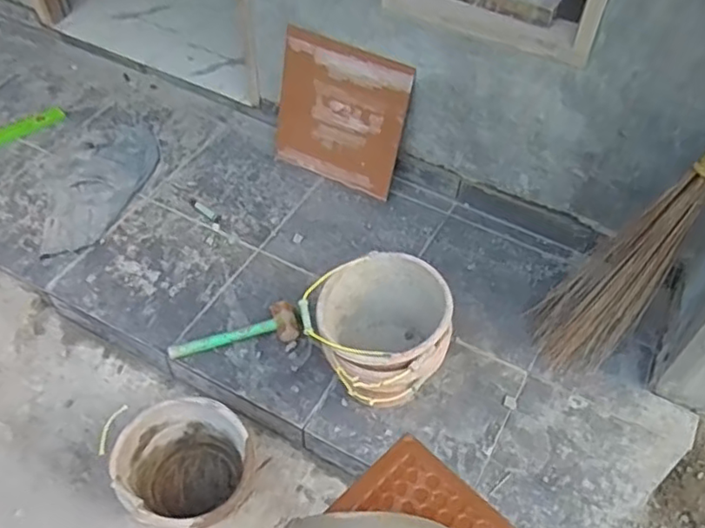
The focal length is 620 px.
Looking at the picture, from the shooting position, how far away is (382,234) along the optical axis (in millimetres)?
1824

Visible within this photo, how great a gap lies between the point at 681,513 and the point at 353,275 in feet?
3.304

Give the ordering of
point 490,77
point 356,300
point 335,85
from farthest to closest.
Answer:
point 335,85, point 490,77, point 356,300

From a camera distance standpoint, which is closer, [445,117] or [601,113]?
[601,113]

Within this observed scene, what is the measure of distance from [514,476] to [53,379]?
119.5cm

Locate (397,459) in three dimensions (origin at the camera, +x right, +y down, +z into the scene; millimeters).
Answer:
(26, 111, 344)

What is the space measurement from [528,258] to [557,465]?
0.637 m

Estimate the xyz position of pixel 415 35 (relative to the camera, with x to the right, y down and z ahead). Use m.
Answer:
(0.164, -0.592, 1.661)

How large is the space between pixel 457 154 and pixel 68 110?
132.0 cm

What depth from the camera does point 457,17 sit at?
1588 mm

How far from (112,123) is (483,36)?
1.256 metres

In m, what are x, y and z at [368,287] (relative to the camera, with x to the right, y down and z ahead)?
(0.037, 0.056, 1.429)

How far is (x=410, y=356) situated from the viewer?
123.7cm

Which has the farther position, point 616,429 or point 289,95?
point 289,95

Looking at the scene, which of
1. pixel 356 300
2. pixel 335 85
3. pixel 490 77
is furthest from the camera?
pixel 335 85

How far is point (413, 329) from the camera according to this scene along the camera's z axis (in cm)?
149.1

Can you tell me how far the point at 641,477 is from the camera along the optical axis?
1.360 meters

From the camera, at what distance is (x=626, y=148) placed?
60.72 inches

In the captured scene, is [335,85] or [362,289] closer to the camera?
[362,289]

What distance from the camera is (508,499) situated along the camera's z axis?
4.344 ft

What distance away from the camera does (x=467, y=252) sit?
1803 mm

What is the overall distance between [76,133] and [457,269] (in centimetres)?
131.9

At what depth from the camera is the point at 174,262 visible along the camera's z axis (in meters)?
1.749
